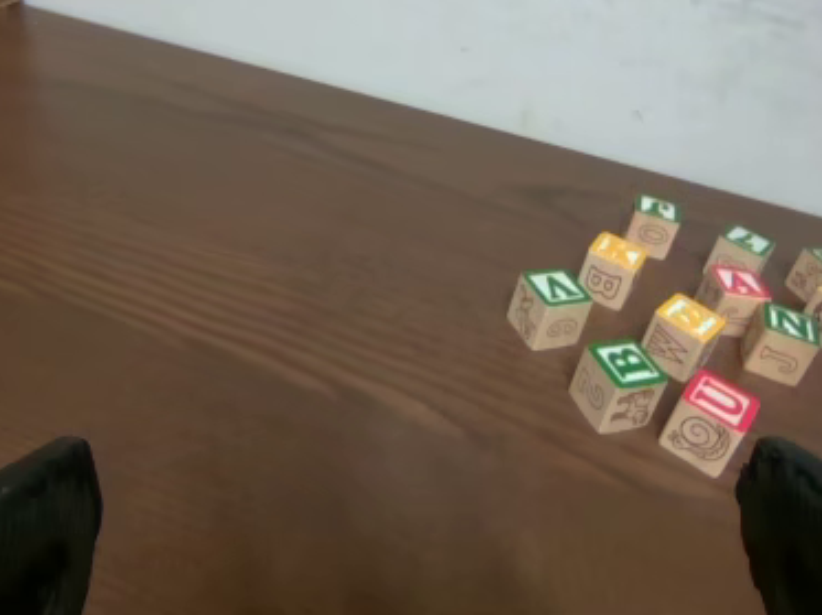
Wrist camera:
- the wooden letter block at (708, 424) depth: 31.8 cm.
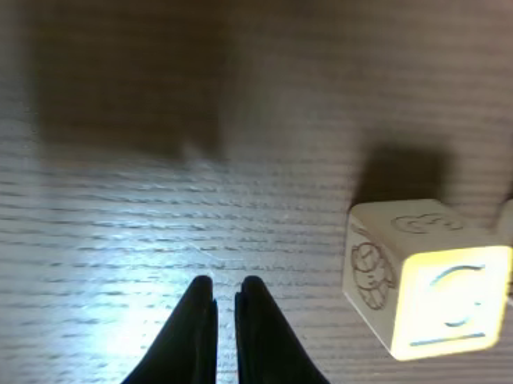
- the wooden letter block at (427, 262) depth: 10.7 cm.
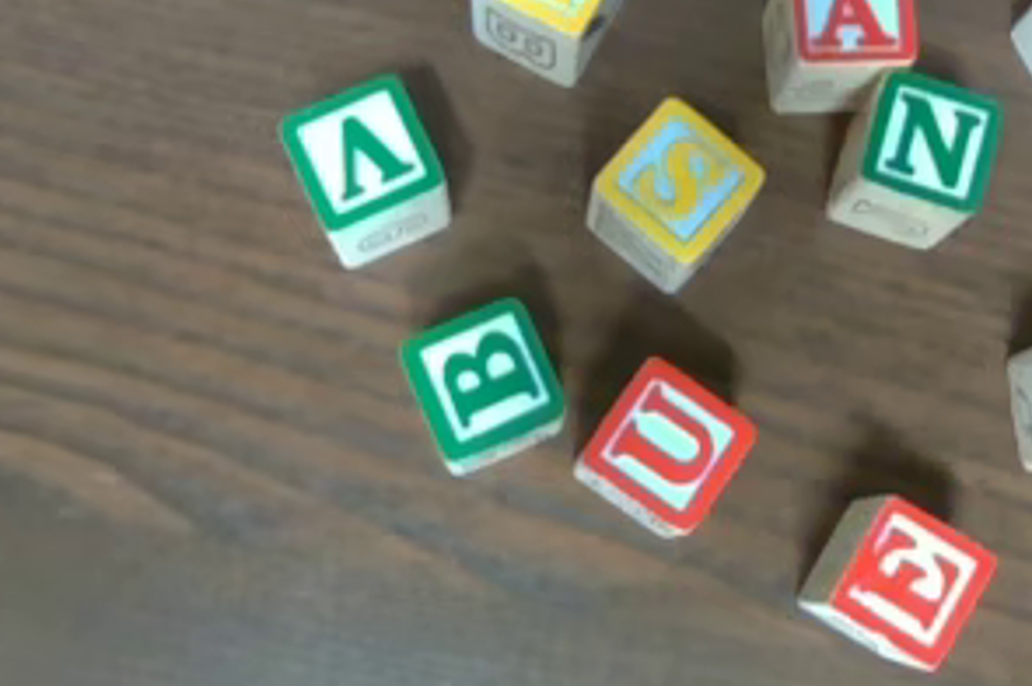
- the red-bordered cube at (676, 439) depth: 25.7 cm.
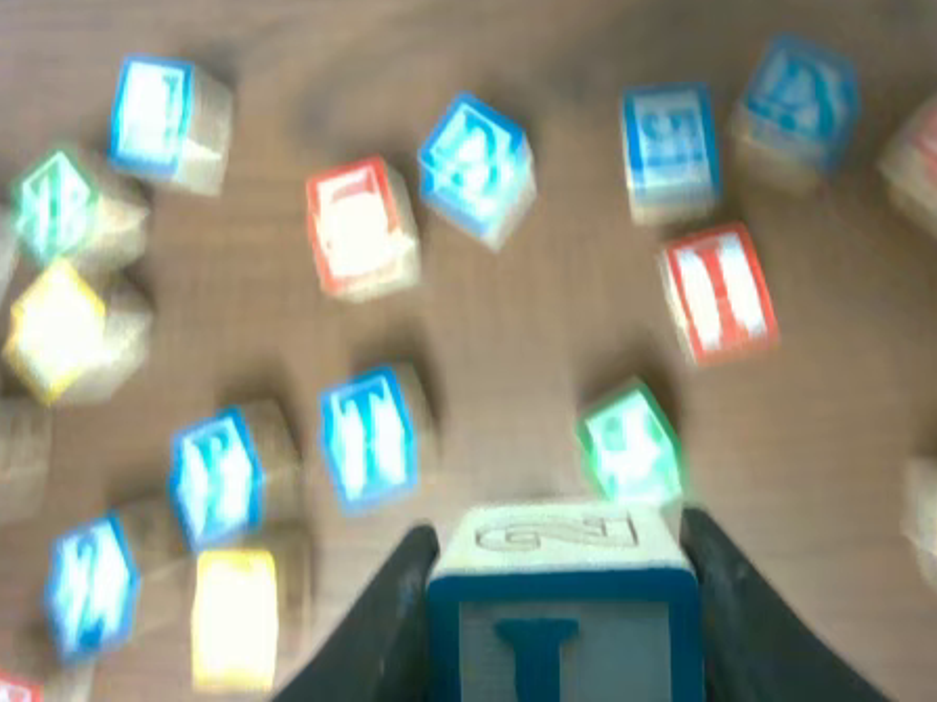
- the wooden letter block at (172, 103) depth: 25.7 cm.
